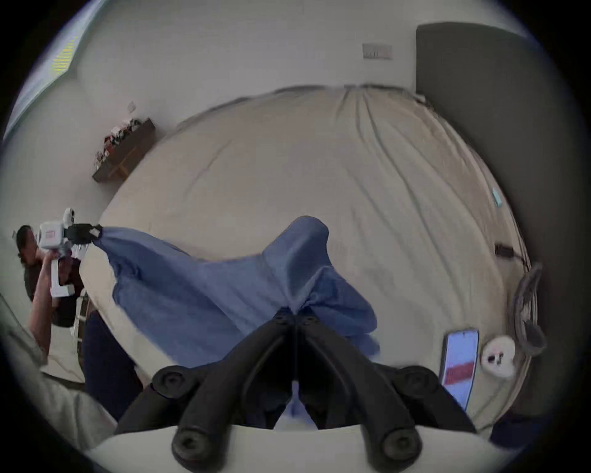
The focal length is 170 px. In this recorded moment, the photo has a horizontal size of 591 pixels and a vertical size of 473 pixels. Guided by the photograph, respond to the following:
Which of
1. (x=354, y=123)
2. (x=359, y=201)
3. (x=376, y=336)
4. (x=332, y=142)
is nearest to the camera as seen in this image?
(x=376, y=336)

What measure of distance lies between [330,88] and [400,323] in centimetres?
119.7

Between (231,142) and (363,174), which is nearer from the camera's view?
(363,174)

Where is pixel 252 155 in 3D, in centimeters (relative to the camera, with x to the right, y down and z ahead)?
(-13.3, -25.0, 49.5)

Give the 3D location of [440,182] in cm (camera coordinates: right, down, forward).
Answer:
(34.9, -13.2, 31.2)

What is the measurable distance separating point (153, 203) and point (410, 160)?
33.68 inches

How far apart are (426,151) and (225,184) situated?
58.5 cm

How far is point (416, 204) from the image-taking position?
0.297 metres

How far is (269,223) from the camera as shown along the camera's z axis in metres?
0.344

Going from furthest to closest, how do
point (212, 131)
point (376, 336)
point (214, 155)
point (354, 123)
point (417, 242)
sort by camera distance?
1. point (212, 131)
2. point (214, 155)
3. point (354, 123)
4. point (417, 242)
5. point (376, 336)

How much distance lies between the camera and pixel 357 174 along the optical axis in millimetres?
367

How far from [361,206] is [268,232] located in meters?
0.187

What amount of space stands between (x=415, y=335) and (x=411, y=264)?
0.114 m

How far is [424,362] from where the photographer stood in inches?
6.60

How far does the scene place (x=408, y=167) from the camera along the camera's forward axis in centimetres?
35.2

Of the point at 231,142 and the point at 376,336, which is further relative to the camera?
the point at 231,142

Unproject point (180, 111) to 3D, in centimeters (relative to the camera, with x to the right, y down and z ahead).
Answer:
(-102.0, -111.6, 106.0)

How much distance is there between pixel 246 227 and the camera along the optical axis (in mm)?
350

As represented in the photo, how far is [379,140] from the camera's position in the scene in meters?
0.426

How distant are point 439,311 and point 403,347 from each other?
0.082 metres

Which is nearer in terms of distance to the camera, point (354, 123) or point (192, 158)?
point (354, 123)

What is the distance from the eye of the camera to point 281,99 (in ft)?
2.599

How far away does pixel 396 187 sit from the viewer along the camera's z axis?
0.328m
